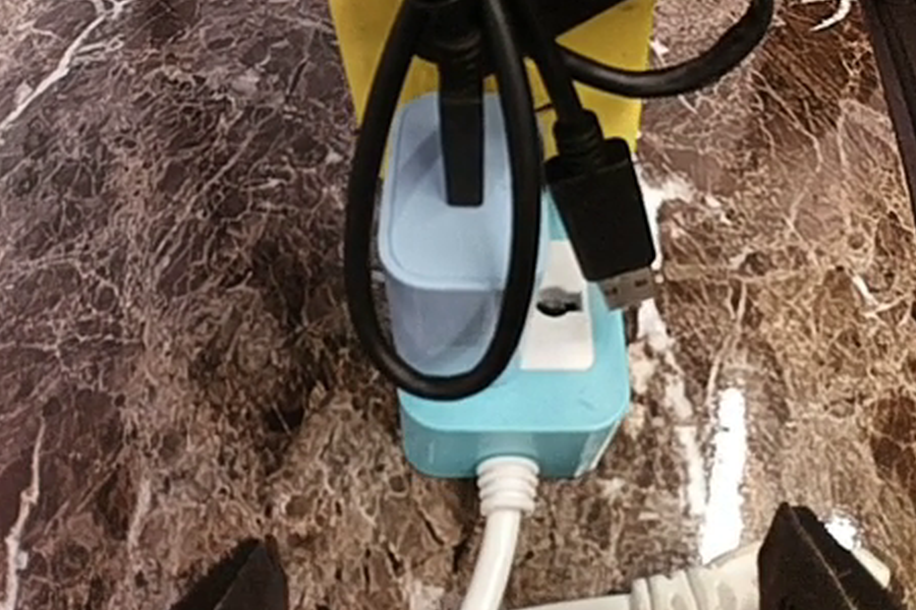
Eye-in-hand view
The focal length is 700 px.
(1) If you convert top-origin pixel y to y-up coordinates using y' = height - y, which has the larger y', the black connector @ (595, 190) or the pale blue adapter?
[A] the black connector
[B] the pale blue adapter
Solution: [A] the black connector
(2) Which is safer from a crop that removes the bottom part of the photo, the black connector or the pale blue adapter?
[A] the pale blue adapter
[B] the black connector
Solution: [B] the black connector
